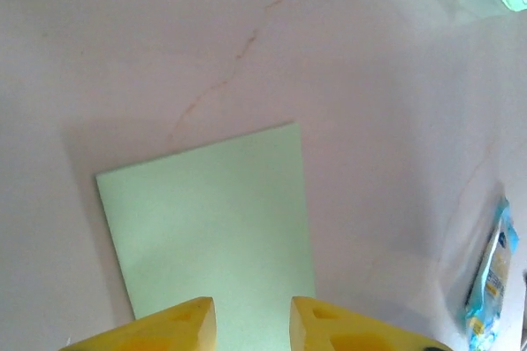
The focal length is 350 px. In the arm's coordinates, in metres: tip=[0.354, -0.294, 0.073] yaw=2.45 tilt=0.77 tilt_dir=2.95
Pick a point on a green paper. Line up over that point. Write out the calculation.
Green paper: at (207, 221)
Spot straight below the gripper: (160, 264)
Error right in the picture: about 0.022 m
Error up in the picture: about 0.014 m
Picture right, in the arm's axes = (cos(yaw), sin(yaw)) = (cos(2.45), sin(2.45)) = (-0.770, 0.638)
Picture up, in the arm's axes = (-sin(yaw), cos(yaw)) = (-0.638, -0.770)
Move = error right * picture right + error up * picture up = 0.022 * (-0.770, 0.638) + 0.014 * (-0.638, -0.770) = (-0.026, 0.003) m
New position = tip + move = (0.354, -0.294) + (-0.026, 0.003) = (0.328, -0.291) m
Length of the move = sqrt((-0.026)^2 + 0.003^2) = 0.026 m
Lined up before moving (within 0.02 m)? 0.026 >= 0.02, so no
